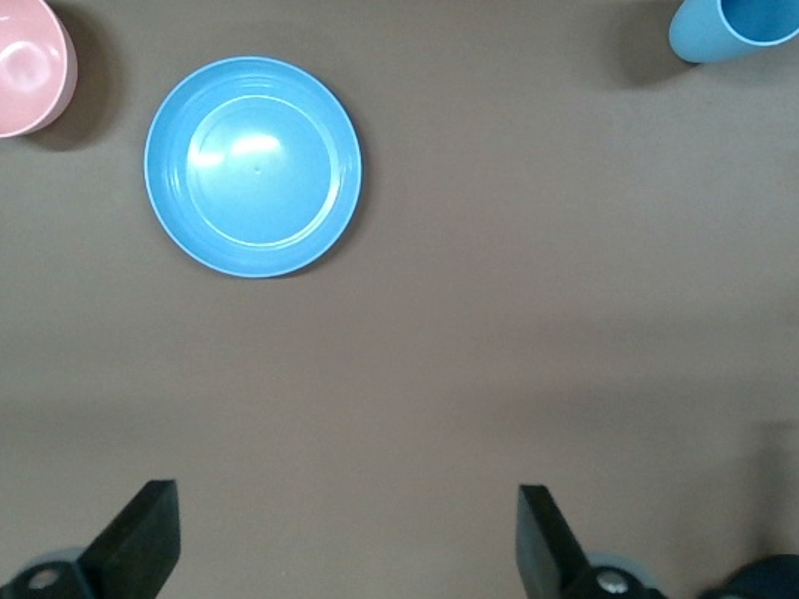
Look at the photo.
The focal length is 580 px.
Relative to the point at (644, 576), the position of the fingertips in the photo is higher.
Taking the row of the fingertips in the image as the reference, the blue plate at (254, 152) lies above it.
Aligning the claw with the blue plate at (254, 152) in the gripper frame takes 4.5 in left and 5.6 in up.
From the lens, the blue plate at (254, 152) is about 21.2 in away.
